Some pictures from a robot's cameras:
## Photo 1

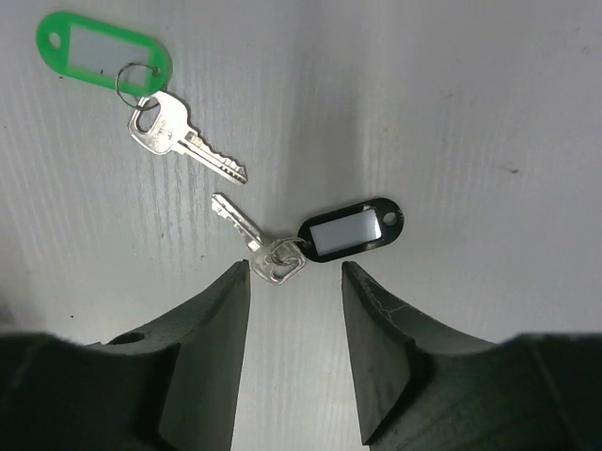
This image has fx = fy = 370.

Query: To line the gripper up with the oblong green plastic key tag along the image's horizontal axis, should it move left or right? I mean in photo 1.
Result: left
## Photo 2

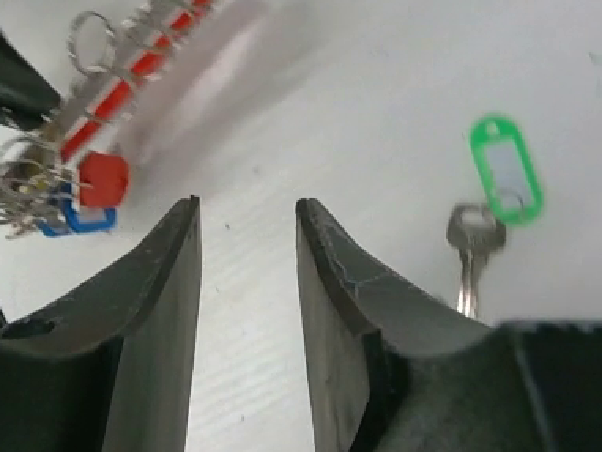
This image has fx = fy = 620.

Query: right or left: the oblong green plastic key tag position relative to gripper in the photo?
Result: right
